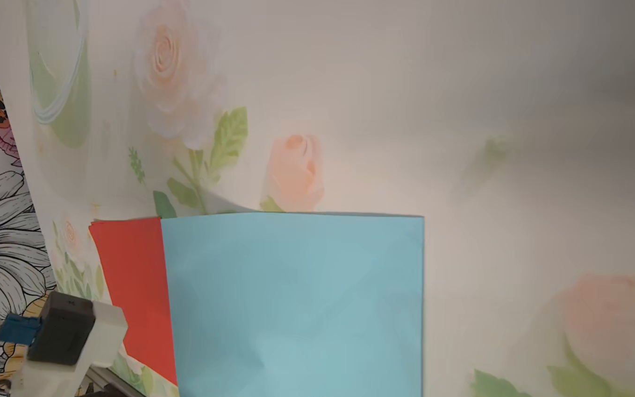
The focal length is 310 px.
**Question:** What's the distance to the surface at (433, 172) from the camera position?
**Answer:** 6.4 inches

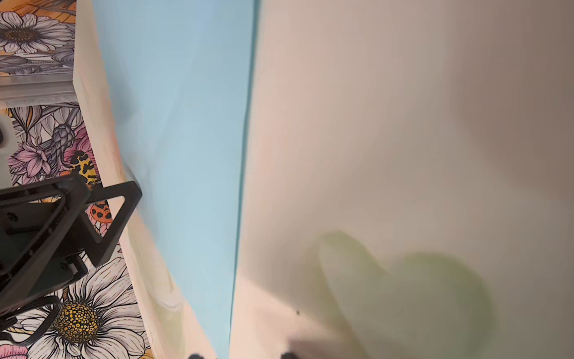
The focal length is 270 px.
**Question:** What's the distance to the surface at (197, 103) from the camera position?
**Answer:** 3.8 inches

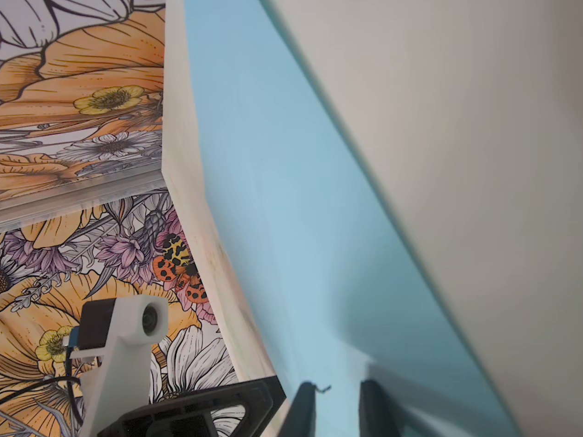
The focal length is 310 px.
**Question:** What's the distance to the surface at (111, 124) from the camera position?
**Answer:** 14.9 inches

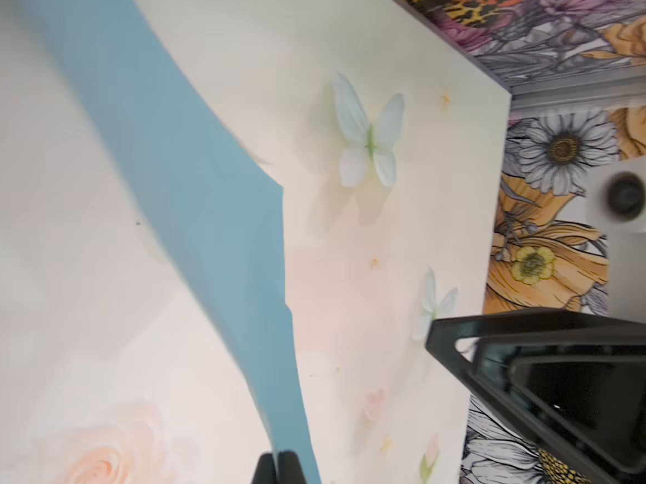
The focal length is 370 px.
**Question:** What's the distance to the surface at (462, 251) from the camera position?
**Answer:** 20.5 inches

